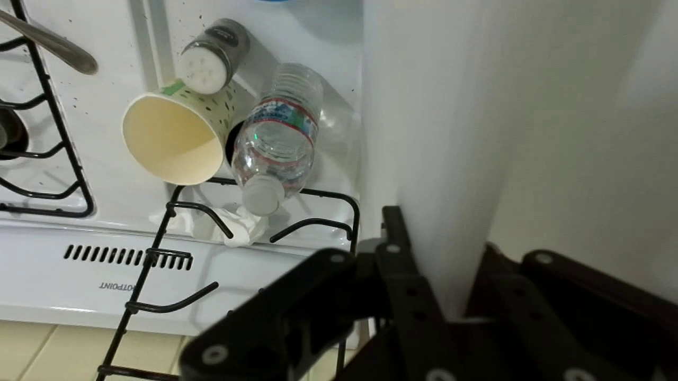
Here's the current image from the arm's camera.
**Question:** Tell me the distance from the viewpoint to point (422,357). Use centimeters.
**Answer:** It's 7.3 cm away.

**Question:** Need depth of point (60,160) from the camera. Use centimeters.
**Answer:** Close to 48.4 cm.

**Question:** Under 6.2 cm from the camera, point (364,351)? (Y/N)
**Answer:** N

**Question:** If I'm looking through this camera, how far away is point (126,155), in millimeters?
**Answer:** Roughly 452 mm from the viewpoint.

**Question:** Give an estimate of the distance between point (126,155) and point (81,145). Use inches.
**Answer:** Looks like 2.0 in.

